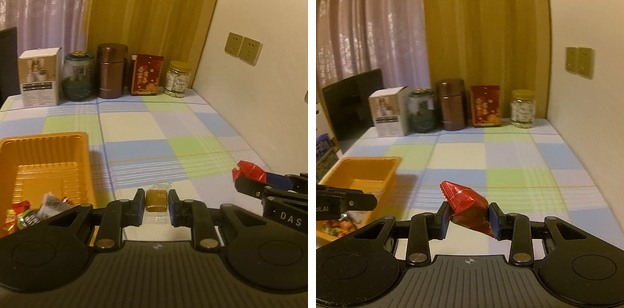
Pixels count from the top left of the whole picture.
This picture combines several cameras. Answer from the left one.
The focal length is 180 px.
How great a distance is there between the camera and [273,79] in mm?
416

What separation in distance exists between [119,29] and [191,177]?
1.878 feet

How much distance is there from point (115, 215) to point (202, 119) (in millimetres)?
593

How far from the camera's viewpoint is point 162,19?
54.6 centimetres

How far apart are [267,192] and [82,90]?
1.956 feet

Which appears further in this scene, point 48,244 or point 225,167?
point 225,167

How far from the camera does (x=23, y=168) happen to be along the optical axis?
32.2cm

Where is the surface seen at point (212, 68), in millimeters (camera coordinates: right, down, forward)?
(251, -368, 674)

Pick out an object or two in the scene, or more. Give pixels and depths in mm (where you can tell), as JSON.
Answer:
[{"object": "brown canister", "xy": [112, 71], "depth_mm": 550}, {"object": "yellow lid", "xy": [180, 66], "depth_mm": 639}, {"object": "red box", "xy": [147, 74], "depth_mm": 610}, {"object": "white box", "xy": [39, 78], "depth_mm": 435}, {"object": "glass jar", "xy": [78, 76]}, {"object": "red packet", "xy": [247, 171], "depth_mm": 188}]

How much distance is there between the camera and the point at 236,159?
48.7 centimetres

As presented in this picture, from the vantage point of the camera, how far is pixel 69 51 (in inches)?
45.14

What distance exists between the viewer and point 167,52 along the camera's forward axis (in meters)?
0.660

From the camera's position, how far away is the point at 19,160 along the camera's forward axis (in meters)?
0.317

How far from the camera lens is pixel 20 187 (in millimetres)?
289

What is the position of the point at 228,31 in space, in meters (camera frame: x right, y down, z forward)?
(0.293, -0.482, 0.531)

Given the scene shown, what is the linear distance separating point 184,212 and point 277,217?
0.301 feet

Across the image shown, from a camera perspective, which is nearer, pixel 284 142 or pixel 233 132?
pixel 284 142

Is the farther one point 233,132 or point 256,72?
point 233,132
